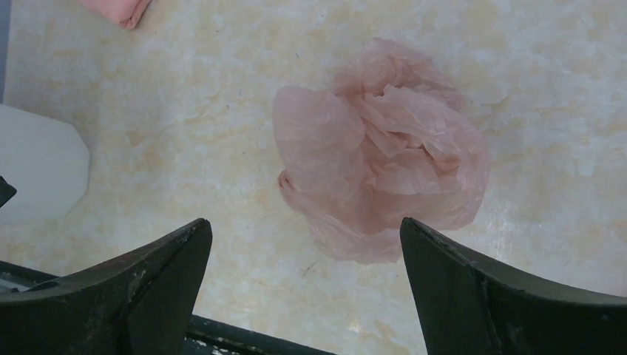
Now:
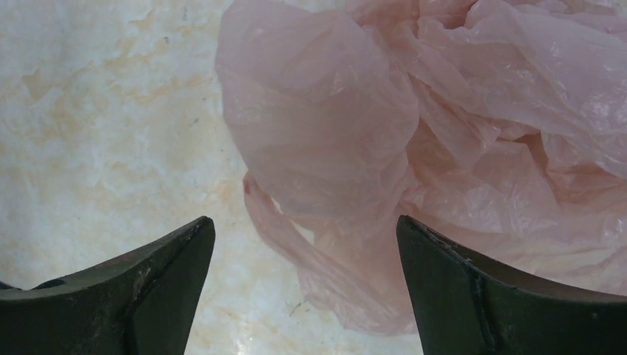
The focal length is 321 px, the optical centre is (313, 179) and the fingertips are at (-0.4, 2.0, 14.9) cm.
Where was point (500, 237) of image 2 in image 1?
[414, 196]
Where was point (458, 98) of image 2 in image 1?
[381, 125]
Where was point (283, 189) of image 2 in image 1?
[302, 180]
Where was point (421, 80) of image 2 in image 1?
[366, 118]
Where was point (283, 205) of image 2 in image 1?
[302, 188]
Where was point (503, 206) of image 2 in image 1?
[412, 178]
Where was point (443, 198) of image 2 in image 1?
[385, 179]
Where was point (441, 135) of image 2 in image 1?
[377, 143]
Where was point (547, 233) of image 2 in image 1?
[433, 189]
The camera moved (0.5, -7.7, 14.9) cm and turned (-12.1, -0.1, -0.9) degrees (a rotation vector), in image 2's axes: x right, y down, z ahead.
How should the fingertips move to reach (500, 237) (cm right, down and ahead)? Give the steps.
Match in image 1: (414, 196)
Lens distortion: small
Without the rotation = (414, 196) rotated by (12.1, 0.1, 0.9) degrees = (416, 129)
Disparity in y = 129 - 237 = -108 px
Pixels from centre = 129 - 179 = -50 px
Depth = (focal length × move down - pixels from centre × move ahead) / disparity = (321 × (-7.7) - (-50) × 14.9) / (-108) = (-2471.7 - (-745)) / (-108) = -1726.7 / (-108) = 16.0 cm
Right of the camera = (x - centre x) × depth / focal length = (500 - 313) × 16.0 / 321 = 9.3 cm
Down from the camera = (y - centre y) × depth / focal length = (237 - 179) × 16.0 / 321 = 2.9 cm
Offset = (right, down, depth) - fingertips = (9.3, 2.9, 16.0) - (-0.4, 2.0, 14.9) = (9.7, 0.9, 1.1) cm
Between the fingers? no
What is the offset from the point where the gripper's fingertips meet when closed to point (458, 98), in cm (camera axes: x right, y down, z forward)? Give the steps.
Match in image 1: (381, 125)
Lens distortion: small
Without the rotation = (381, 125) rotated by (12.1, 0.1, 0.9) degrees = (387, 53)
Disparity in x = 387 - 458 = -71 px
Pixels from centre = 387 - 313 = 74 px
Depth = (focal length × move right - pixels from centre × move ahead) / disparity = (321 × 0.5 - 74 × 14.9) / (-71) = (160.5 - 1102.6) / (-71) = -942.1 / (-71) = 13.3 cm
Right of the camera = (x - centre x) × depth / focal length = (458 - 313) × 13.3 / 321 = 6.0 cm
Down from the camera = (y - centre y) × depth / focal length = (98 - 179) × 13.3 / 321 = -3.4 cm
Offset = (right, down, depth) - fingertips = (6.0, -3.4, 13.3) - (-0.4, 2.0, 14.9) = (6.4, -5.4, -1.6) cm
Between the fingers? no
